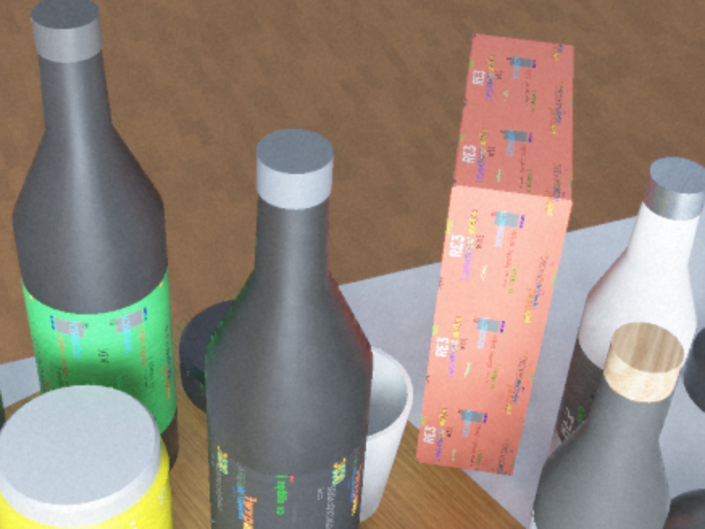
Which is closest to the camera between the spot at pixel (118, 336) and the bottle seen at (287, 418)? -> the bottle seen at (287, 418)
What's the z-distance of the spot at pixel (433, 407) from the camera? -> 69.9 cm
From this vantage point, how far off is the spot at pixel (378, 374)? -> 68.7 cm
